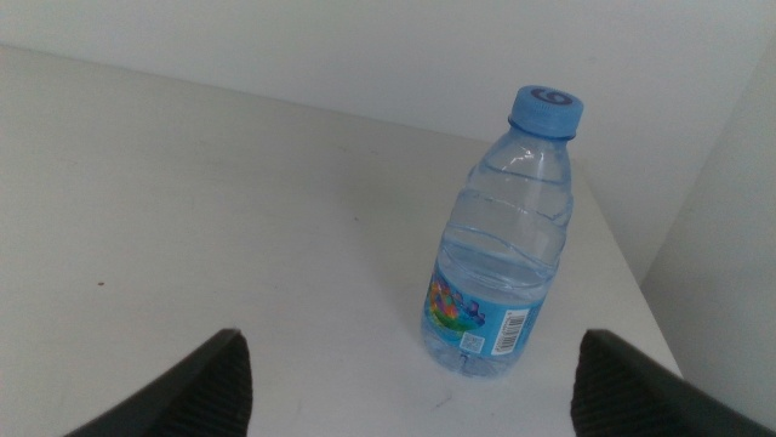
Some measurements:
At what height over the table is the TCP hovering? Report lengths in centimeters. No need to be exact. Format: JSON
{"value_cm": 15}
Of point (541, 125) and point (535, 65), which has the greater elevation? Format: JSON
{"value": "point (541, 125)"}
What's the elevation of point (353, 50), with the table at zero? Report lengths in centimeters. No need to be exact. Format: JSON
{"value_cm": 7}
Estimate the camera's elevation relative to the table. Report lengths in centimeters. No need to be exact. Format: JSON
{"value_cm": 24}
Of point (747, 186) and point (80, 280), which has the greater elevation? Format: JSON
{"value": "point (747, 186)"}
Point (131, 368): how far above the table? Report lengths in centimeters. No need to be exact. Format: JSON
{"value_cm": 0}
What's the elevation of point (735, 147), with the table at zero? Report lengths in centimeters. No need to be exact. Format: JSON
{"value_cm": 7}
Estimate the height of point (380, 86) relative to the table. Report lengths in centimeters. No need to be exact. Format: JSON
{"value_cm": 3}
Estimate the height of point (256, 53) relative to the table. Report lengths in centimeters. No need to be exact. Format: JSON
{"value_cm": 4}
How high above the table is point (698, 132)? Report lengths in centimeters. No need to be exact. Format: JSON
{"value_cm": 6}
